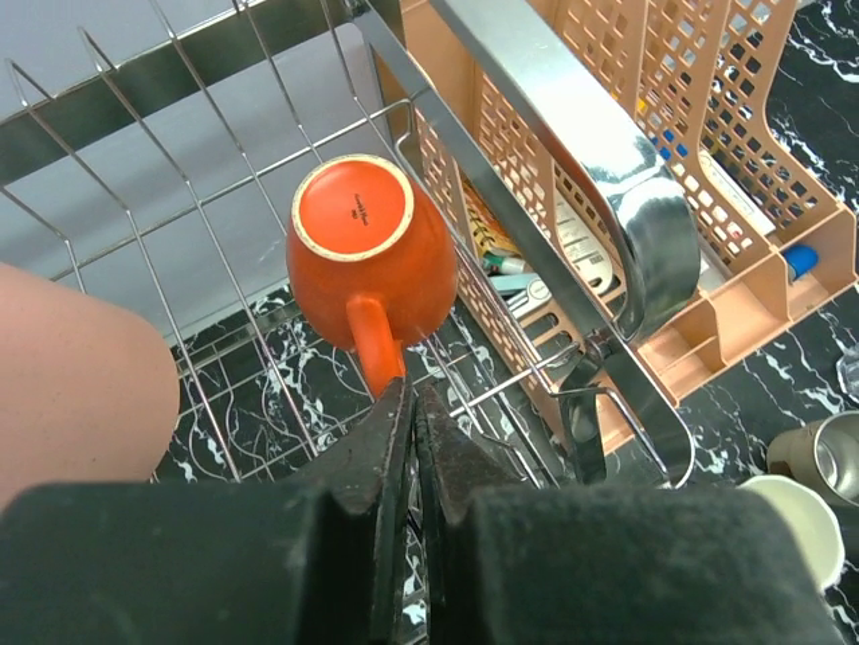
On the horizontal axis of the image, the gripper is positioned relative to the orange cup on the right.
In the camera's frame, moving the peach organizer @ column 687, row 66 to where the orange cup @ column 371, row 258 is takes 244 millimetres to the left, 202 millimetres down and 288 millimetres back.
